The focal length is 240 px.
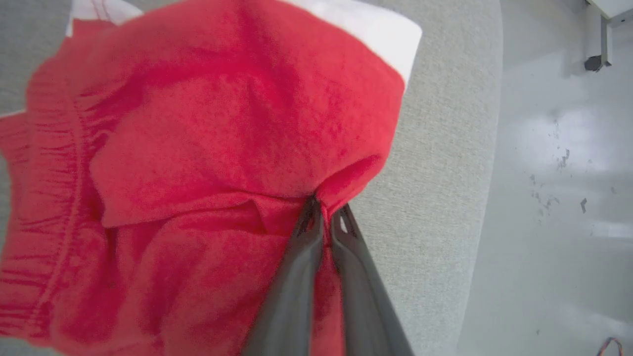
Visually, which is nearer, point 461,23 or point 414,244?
point 414,244

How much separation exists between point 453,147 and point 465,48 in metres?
0.090

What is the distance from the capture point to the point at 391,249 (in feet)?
0.586

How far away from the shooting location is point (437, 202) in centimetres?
19.4

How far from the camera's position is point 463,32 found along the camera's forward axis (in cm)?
20.9

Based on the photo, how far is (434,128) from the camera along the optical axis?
0.194 meters

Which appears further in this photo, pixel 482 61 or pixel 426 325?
pixel 482 61

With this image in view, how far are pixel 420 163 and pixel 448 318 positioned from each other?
135 millimetres

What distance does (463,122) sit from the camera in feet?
0.675

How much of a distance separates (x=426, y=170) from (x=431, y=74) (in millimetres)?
77

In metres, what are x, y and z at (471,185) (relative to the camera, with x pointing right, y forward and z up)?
(0.134, 0.210, -0.007)

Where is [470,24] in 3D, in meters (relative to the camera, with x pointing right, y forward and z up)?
(0.138, 0.214, 0.137)

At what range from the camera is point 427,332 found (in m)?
0.195

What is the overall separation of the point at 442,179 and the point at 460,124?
2.00 inches

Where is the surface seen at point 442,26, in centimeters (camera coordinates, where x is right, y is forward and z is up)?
(10.5, 20.0, 12.6)

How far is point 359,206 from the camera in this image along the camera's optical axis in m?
0.170

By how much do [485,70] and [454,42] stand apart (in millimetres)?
43

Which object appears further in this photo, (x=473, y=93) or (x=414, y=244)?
(x=473, y=93)

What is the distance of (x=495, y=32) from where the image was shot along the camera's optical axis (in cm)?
22.7

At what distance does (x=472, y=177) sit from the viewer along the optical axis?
0.688ft

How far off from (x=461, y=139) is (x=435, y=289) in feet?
0.415
